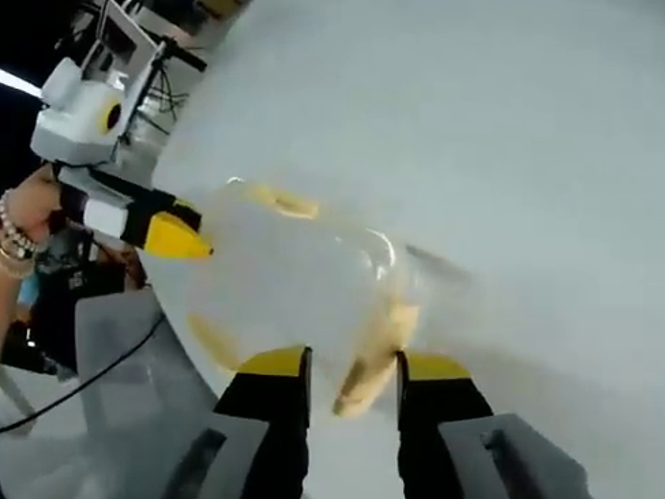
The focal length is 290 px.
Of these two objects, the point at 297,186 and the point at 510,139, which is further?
the point at 297,186

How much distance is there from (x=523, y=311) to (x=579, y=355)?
0.156 ft

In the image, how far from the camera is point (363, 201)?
0.725 feet

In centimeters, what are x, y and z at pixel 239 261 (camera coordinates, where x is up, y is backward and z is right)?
(-1.4, -30.3, -10.1)

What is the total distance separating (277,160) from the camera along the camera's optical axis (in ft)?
0.98

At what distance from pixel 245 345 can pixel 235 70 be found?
19.79 inches

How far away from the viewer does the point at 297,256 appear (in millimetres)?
251

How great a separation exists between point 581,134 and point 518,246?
92mm

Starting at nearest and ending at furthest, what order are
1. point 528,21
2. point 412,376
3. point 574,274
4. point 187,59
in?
1. point 412,376
2. point 574,274
3. point 528,21
4. point 187,59

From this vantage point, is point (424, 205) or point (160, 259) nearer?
point (424, 205)

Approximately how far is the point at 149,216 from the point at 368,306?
163 millimetres

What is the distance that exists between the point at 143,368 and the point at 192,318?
0.12m

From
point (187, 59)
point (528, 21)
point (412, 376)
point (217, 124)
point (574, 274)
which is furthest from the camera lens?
point (187, 59)

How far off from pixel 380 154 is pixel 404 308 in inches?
4.77

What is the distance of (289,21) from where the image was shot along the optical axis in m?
0.40

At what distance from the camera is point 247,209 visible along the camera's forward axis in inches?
12.33

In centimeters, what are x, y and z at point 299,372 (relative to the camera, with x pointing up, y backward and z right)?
(-4.2, -9.2, -1.2)

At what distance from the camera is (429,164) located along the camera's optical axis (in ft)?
0.63

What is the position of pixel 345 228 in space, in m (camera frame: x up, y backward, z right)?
(0.017, -0.226, 0.010)

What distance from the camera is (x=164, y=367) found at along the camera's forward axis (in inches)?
13.46

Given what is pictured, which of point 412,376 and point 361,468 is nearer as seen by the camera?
point 412,376

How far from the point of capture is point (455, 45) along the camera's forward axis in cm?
19.2

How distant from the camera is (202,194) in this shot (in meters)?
0.40
